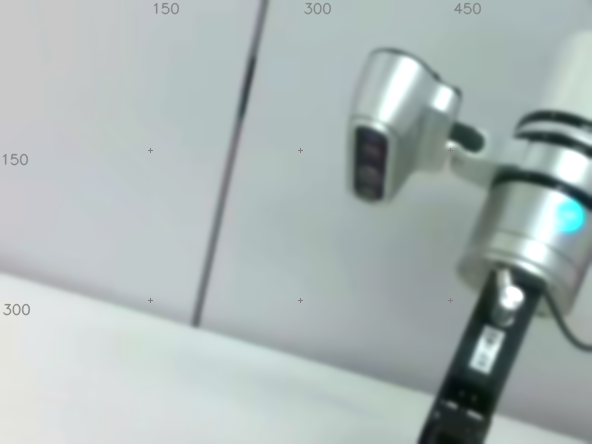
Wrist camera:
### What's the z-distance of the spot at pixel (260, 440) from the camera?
approx. 67.0 centimeters

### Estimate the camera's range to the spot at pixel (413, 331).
approx. 81.3 centimeters

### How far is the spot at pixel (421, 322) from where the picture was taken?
approx. 81.0 centimeters

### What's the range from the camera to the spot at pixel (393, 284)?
approx. 80.8 centimeters

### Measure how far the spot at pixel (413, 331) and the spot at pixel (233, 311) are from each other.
approx. 13.0 centimeters

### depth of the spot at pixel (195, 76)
approx. 79.9 centimeters

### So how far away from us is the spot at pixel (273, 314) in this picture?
approx. 82.7 centimeters

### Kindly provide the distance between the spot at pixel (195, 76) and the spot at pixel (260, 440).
approx. 26.8 centimeters

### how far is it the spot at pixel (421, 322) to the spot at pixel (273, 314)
approx. 10.5 centimeters

